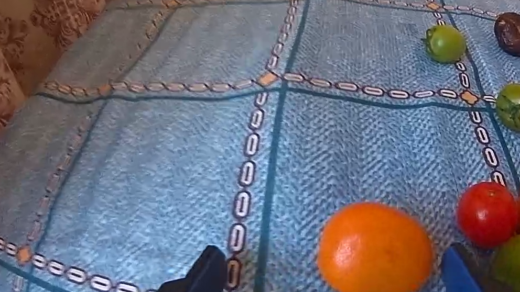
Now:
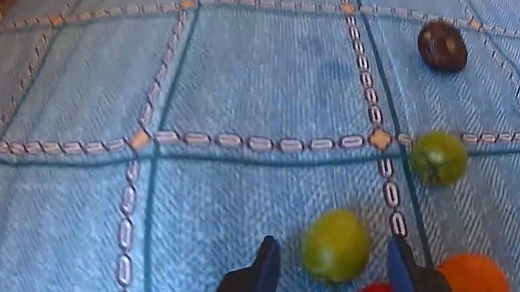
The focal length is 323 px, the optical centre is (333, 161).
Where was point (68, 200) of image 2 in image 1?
[192, 123]
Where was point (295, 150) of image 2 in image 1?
[403, 97]
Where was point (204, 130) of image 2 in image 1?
[325, 78]
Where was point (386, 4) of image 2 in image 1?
[464, 4]
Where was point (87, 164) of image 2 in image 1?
[212, 98]
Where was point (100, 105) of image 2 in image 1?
[226, 58]
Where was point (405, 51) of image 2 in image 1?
[485, 39]
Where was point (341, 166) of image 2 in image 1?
[441, 108]
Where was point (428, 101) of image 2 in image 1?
[506, 74]
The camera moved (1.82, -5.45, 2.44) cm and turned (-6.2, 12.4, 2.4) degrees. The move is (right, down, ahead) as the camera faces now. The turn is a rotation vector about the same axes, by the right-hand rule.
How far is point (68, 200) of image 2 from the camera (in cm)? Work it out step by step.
In image 1: (192, 123)
Lens distortion: too large to triangulate
Depth by eye ≈ 12.1 cm
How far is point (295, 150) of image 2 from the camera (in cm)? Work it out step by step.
In image 1: (403, 97)
Lens distortion: small
Corrected for the turn = (403, 97) rotated by (6.2, -12.4, -2.4) degrees = (329, 60)
Disparity in y = 60 − 150 = -90 px
Pixels from centre = 60 − 161 = -101 px
Depth = (focal length × move down − pixels from centre × move ahead) ÷ disparity = (323 × (-5.45) − (-101) × 2.44) ÷ (-90) = (-1760.35 − (-246.44)) ÷ (-90) = -1513.91 ÷ (-90) = 16.8 cm
